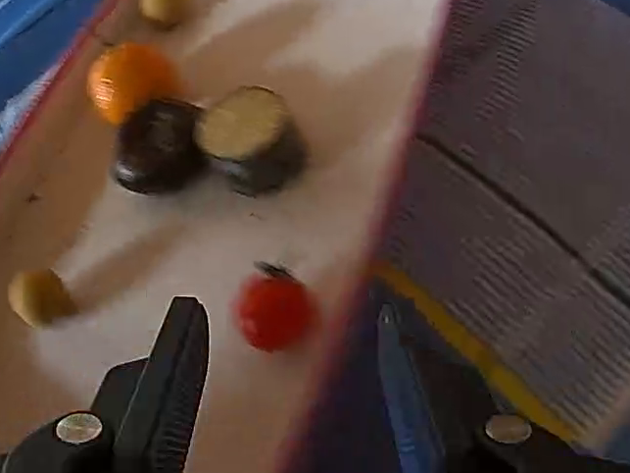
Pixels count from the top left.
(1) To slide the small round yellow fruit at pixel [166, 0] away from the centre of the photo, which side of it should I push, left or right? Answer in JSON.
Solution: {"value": "right"}
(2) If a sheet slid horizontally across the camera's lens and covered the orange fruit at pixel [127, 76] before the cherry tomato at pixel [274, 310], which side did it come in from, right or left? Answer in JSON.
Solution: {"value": "left"}
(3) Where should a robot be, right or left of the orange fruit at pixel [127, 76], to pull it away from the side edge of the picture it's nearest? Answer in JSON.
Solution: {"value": "right"}
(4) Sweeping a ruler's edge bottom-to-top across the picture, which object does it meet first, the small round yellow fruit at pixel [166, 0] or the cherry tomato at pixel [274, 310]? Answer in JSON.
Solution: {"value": "the cherry tomato"}
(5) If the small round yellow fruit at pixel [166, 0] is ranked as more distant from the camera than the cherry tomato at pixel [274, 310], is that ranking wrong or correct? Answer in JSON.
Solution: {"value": "correct"}
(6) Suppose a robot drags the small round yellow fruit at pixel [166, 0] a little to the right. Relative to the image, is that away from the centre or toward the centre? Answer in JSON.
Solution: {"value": "toward the centre"}
